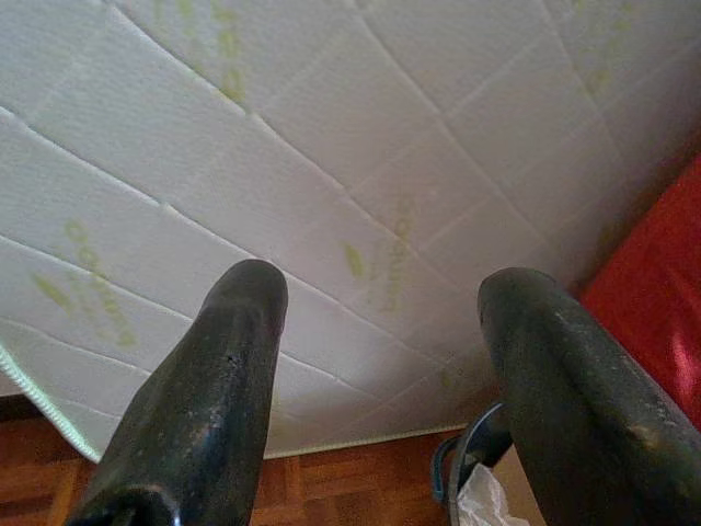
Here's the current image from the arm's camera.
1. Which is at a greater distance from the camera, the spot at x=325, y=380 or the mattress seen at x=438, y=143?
spot at x=325, y=380
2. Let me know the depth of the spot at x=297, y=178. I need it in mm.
357
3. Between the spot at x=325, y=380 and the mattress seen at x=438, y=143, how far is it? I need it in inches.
15
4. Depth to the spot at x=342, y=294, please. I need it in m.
0.48
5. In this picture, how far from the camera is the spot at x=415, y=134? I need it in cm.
35
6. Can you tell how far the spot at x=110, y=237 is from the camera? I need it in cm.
36
